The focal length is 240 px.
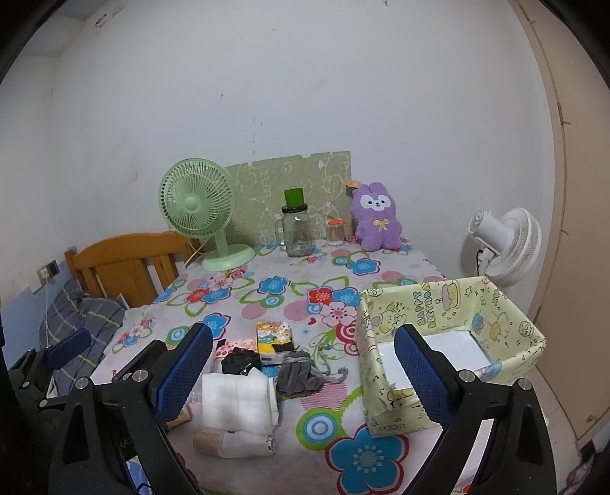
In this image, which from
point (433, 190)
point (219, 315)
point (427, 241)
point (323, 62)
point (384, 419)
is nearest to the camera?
point (384, 419)

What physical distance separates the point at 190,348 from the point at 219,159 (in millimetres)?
746

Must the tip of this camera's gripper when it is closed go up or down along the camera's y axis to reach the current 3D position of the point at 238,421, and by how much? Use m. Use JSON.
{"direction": "down", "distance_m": 0.136}

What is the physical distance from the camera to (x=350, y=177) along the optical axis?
0.71 m

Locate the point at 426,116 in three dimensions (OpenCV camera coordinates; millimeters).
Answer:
(413, -485, 598)

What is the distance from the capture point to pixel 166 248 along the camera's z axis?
2.574 feet

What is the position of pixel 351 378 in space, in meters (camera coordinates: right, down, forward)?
(0.063, 0.152, 0.274)

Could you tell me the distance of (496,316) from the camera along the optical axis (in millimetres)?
221

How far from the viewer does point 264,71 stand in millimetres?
566

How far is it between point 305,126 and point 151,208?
64.0 centimetres

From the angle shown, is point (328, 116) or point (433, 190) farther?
point (433, 190)

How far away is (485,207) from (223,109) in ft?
3.34

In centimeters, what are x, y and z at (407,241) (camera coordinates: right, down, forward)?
(31.8, -5.9, 66.8)

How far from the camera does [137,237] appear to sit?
771mm

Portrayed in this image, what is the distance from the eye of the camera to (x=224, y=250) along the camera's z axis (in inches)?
27.08

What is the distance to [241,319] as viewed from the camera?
0.42 metres

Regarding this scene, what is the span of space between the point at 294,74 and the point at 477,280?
744mm

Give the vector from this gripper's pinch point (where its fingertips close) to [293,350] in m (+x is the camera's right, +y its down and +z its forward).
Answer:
(-0.015, 0.086, 0.179)

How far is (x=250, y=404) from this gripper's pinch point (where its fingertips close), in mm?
153

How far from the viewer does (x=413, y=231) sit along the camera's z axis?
761mm

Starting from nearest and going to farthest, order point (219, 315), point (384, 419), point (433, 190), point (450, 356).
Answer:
point (384, 419) < point (450, 356) < point (219, 315) < point (433, 190)

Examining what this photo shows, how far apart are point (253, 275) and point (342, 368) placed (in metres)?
0.37

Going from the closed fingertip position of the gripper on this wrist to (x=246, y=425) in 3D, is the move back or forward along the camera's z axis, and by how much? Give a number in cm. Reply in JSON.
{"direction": "forward", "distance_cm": 7.2}

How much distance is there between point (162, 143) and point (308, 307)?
2.494ft

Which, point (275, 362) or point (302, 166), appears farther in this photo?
point (302, 166)

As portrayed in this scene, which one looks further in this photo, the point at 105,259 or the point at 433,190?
the point at 105,259

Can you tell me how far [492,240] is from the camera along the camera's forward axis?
0.58m
